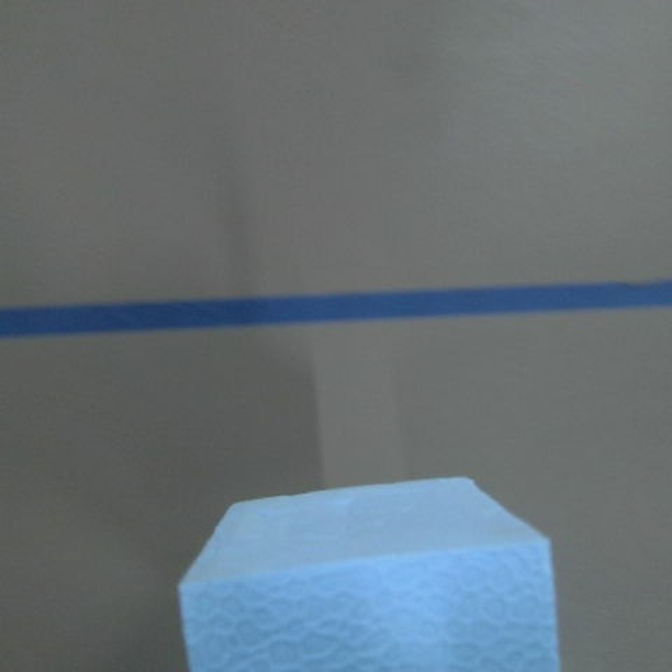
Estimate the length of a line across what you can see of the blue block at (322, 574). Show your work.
Real size ≈ 6.6 cm
Edge pixels: (186, 574), (552, 574)
Apparent size = 552 − 186 = 366 px
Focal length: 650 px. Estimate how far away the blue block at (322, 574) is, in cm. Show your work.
Distance = focal length × real size ÷ apparent size = 650 × 6.6 ÷ 366 = 11.7 cm
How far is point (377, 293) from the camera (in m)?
0.231
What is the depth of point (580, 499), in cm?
23.5
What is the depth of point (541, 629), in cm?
11.7
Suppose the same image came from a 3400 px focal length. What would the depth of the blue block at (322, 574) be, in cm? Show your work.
Distance = focal length × real size ÷ apparent size = 3400 × 6.6 ÷ 366 = 61.3 cm
